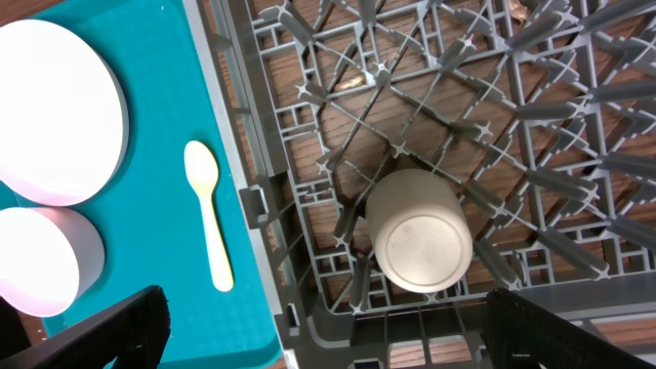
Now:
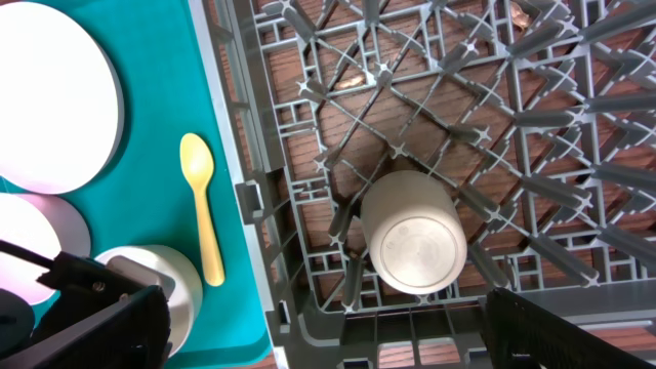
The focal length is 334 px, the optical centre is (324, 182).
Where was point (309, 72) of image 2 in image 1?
[308, 75]
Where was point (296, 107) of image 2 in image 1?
[297, 110]
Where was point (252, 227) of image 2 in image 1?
[257, 231]
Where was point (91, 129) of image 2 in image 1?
[97, 141]
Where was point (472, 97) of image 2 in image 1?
[472, 93]
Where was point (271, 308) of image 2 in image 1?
[279, 311]
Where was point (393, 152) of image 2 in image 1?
[394, 151]
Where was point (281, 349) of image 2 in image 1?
[291, 351]
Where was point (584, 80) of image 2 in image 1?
[587, 70]
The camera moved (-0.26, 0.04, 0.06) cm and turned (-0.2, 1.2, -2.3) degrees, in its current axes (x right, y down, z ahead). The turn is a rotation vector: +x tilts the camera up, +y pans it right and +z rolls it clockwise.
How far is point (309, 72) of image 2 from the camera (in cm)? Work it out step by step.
Match in image 1: (308, 75)
Lens distortion: small
With the camera's turn undone = (308, 75) rotated by (0.2, -1.2, 2.3) degrees = (305, 73)
Parallax in x = 305 - 309 = -4 px, too small to triangulate
Depth ≈ 29.5 cm
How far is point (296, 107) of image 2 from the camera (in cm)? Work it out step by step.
Match in image 1: (297, 110)
Lens distortion: small
With the camera's turn undone = (297, 110) rotated by (0.2, -1.2, 2.3) degrees = (293, 107)
Parallax in x = 293 - 296 = -3 px, too small to triangulate
Depth ≈ 30.3 cm
